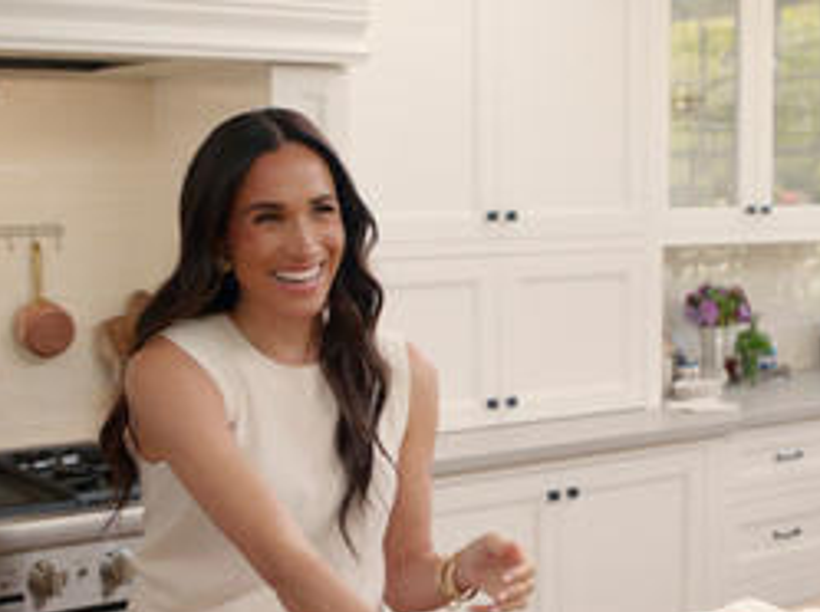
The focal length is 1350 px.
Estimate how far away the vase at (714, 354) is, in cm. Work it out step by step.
Edge pixels: (714, 326), (711, 379)
Physical span ≈ 17.2 cm
Span in pixels = √((714 - 711)² + (379 - 326)²) = 53 px
Depth = focal length · physical span / span in pixels = 1350 · 17.2 / 53 = 438.1 cm
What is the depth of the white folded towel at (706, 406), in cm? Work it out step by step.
Edge pixels: (665, 405), (736, 405)
Physical span ≈ 20.9 cm
Span in pixels = 736 - 665 = 71 px
Depth = focal length · physical span / span in pixels = 1350 · 20.9 / 71 = 397.4 cm
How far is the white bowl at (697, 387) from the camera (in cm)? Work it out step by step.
Edge pixels: (673, 389), (722, 385)
Physical span ≈ 15.1 cm
Span in pixels = √((722 - 673)² + (389 - 385)²) = 49 px
Depth = focal length · physical span / span in pixels = 1350 · 15.1 / 49 = 416.0 cm
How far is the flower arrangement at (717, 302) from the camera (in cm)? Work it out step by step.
Edge pixels: (683, 311), (752, 311)
Physical span ≈ 22.2 cm
Span in pixels = 752 - 683 = 69 px
Depth = focal length · physical span / span in pixels = 1350 · 22.2 / 69 = 434.3 cm
